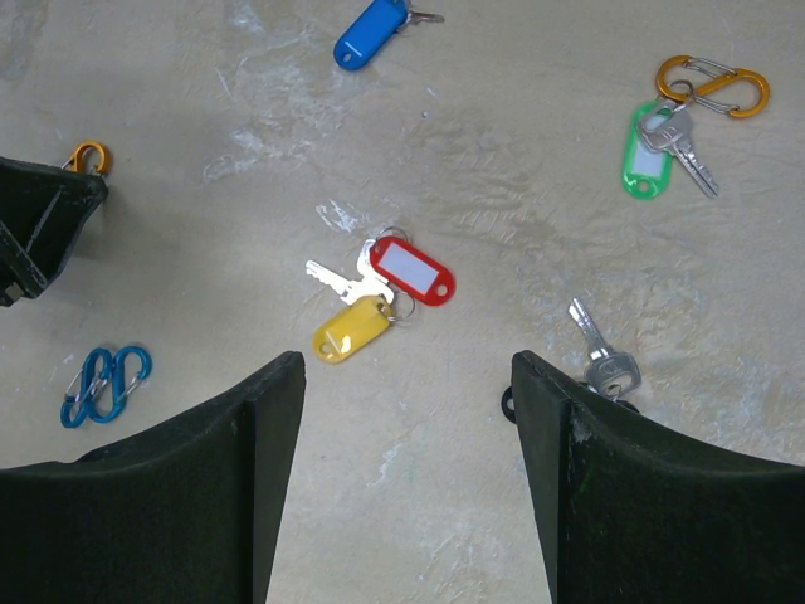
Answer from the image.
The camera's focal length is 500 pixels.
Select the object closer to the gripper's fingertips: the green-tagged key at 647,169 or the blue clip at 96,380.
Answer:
the green-tagged key
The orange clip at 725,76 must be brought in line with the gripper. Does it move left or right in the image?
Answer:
left
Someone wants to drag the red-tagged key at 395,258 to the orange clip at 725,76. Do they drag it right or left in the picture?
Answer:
right
